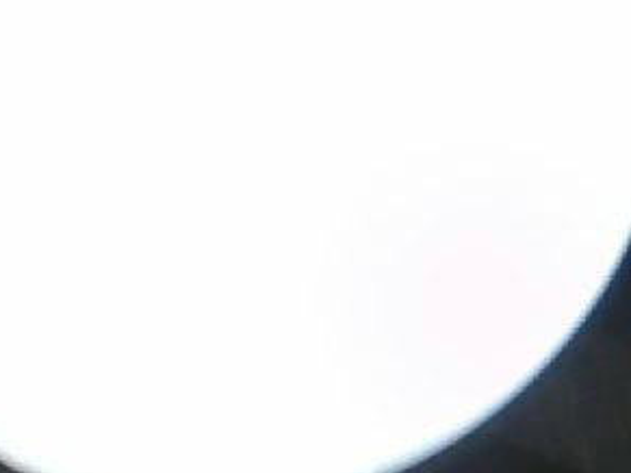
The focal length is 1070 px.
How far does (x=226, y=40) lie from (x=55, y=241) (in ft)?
0.195

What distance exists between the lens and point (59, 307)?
0.796 ft

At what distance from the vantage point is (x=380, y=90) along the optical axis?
24.3 cm

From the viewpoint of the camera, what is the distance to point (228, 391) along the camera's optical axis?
229 millimetres

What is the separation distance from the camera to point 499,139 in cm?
23.0

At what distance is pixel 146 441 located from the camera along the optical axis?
22.9 centimetres

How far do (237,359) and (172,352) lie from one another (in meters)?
0.015

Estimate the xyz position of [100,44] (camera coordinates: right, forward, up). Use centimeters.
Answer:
(-4.9, 25.9, 4.4)

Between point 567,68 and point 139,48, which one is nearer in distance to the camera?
point 567,68

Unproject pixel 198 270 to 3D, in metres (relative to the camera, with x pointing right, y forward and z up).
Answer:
(-0.025, 0.240, -0.008)

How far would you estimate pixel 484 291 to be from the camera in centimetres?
21.9

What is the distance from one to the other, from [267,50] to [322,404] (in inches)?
3.27

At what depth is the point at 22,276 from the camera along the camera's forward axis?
246 millimetres

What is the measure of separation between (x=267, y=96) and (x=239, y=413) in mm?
72

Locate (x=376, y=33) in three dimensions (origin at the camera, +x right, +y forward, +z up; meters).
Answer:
(0.014, 0.247, 0.046)

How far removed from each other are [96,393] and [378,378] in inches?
2.42

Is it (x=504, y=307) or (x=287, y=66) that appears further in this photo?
(x=287, y=66)

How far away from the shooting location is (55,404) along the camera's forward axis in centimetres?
23.6

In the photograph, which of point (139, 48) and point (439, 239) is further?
point (139, 48)

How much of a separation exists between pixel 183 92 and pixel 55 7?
38mm

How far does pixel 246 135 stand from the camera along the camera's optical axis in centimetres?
24.6
